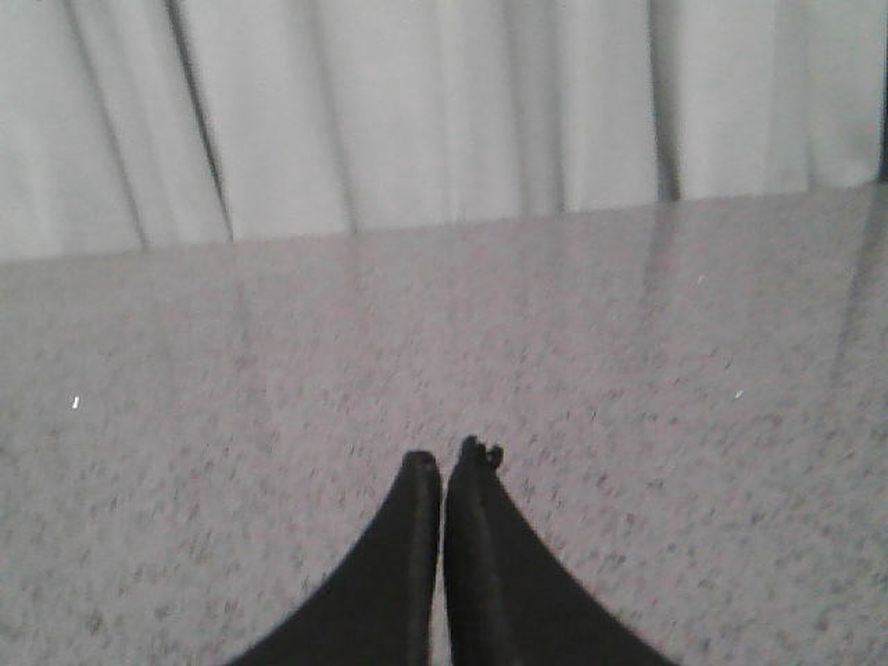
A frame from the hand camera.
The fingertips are 99 mm off the table.
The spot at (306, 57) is 148 mm above the table.
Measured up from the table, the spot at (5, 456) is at 0 mm.
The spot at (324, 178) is 50 mm above the table.
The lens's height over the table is 174 mm.
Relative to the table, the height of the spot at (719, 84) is 103 mm.
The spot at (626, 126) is 73 mm above the table.
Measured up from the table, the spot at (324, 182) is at 47 mm.
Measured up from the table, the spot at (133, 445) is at 0 mm.
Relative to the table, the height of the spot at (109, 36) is 171 mm.
